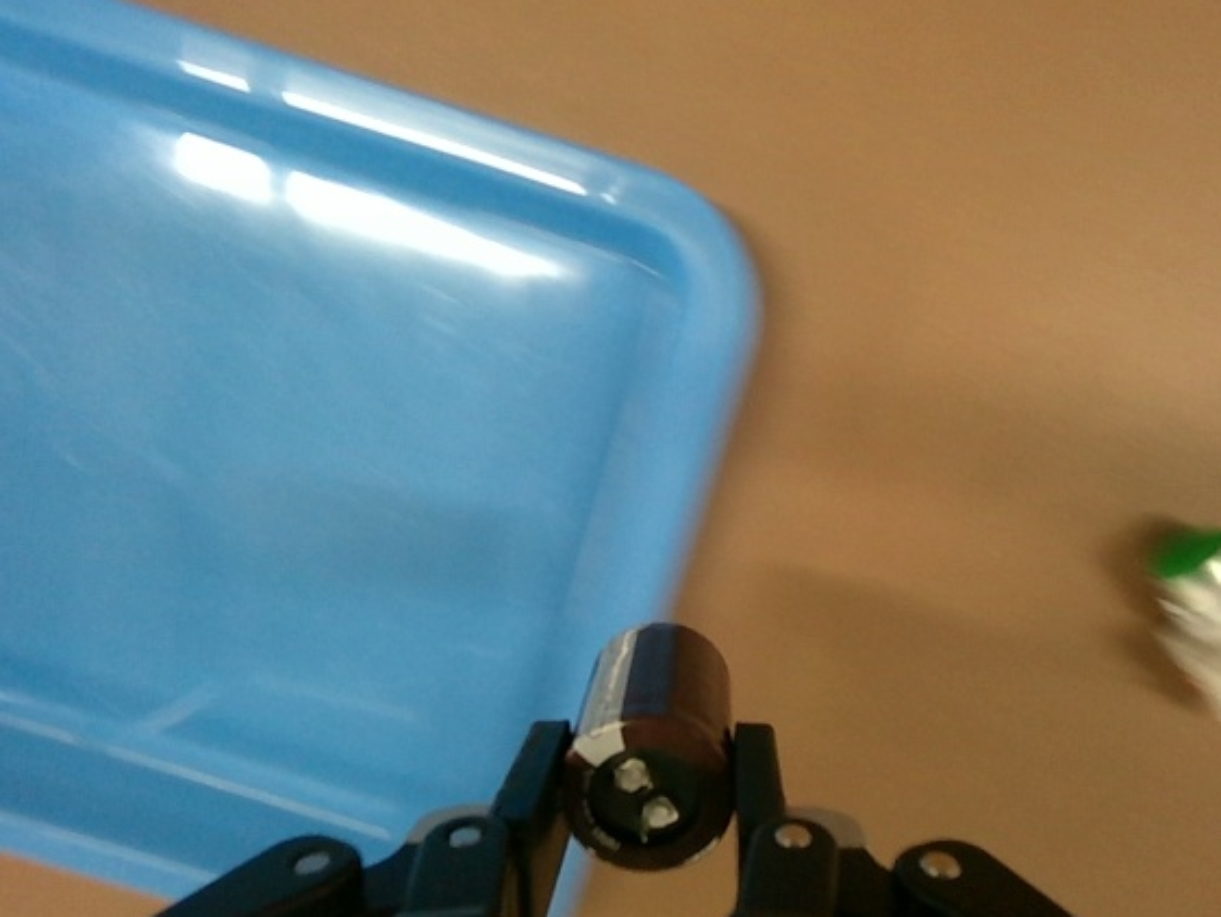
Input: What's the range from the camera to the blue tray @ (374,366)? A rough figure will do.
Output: That's 26 cm.
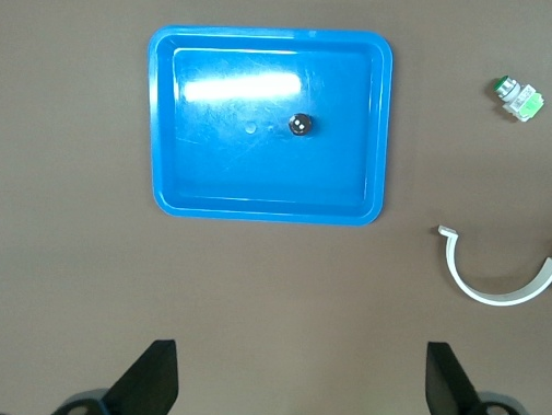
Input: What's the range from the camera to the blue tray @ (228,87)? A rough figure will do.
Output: That's 61 cm.
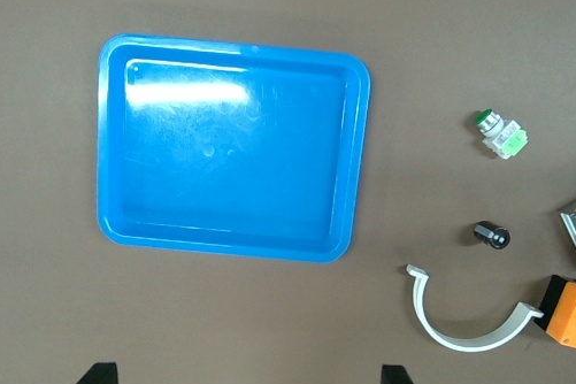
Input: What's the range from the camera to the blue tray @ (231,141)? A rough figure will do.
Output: That's 59 cm.
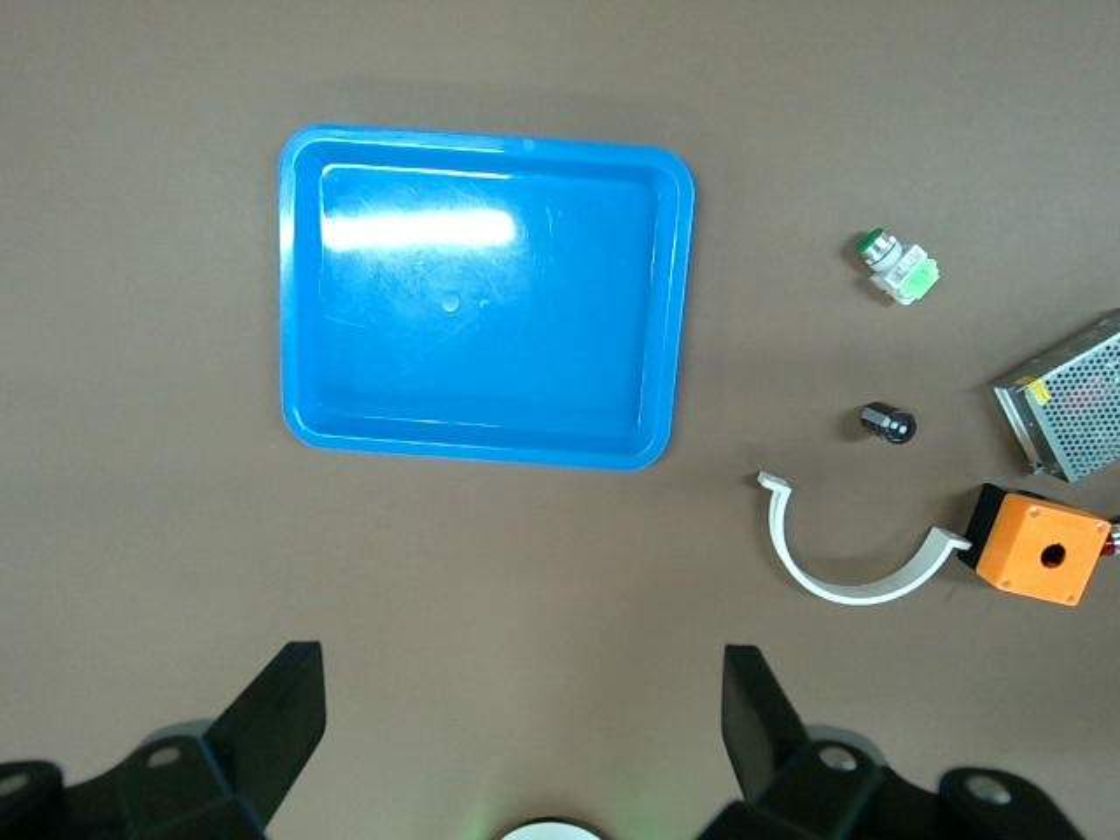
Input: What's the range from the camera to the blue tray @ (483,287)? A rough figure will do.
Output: That's 58 cm.
